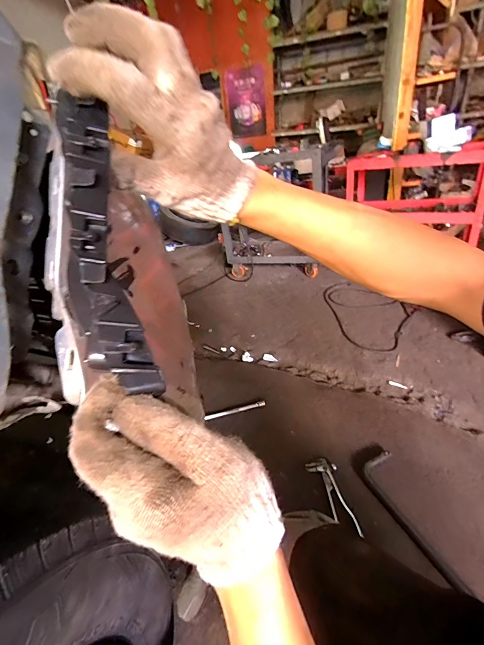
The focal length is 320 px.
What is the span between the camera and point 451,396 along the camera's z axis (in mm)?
1277

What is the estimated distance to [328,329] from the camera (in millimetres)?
1799

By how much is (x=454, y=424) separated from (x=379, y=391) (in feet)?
0.95

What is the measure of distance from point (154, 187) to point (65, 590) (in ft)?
1.14

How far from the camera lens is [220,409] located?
4.175 ft

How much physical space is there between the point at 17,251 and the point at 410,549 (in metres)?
0.98

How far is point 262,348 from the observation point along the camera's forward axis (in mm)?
1801

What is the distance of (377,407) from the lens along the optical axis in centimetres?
121.8

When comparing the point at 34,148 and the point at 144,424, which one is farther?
the point at 34,148

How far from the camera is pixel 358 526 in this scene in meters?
0.81

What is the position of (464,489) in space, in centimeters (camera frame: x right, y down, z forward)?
(60.1, 45.3, 86.2)

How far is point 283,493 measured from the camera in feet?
3.03

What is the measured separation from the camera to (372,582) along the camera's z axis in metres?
0.46

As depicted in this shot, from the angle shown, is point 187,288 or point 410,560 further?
point 187,288

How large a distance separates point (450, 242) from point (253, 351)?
151.9cm

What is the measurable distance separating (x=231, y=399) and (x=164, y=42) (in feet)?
3.94

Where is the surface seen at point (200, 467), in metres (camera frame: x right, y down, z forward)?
(-0.021, 0.073, 0.161)

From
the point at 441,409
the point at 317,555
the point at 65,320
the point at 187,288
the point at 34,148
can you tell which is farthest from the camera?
the point at 187,288

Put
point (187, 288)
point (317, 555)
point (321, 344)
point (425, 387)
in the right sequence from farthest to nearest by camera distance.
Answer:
point (187, 288) > point (321, 344) > point (425, 387) > point (317, 555)

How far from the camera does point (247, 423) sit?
114.7cm

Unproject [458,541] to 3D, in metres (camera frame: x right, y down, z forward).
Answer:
(0.520, 0.526, 0.766)

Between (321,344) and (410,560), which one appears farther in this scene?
(321,344)

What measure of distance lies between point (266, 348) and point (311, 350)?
250mm
